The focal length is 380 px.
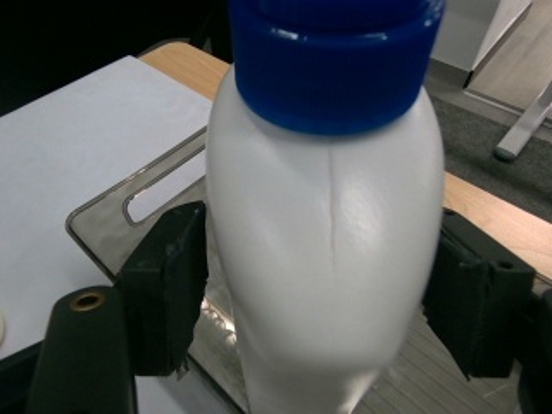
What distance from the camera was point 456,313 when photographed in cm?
8.0

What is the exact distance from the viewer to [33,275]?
0.284 m

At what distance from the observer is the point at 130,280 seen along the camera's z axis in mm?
69

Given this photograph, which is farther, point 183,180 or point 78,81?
point 78,81

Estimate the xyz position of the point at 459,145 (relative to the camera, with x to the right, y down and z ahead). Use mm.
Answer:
(626, -209, 1279)

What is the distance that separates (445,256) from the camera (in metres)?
0.083

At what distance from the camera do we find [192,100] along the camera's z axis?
41.9cm

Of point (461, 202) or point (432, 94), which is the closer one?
point (461, 202)

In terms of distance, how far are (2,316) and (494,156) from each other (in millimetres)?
1360

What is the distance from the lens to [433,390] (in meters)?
0.230

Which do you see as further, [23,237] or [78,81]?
[78,81]

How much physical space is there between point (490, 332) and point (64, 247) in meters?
0.310

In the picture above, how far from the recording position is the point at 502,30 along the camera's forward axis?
155.7 cm

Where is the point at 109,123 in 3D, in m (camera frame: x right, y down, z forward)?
(-0.177, -0.089, 0.396)

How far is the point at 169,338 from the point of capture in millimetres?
72

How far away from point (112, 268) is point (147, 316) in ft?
0.475

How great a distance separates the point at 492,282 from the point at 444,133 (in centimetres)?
138.9

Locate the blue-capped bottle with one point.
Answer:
(326,250)
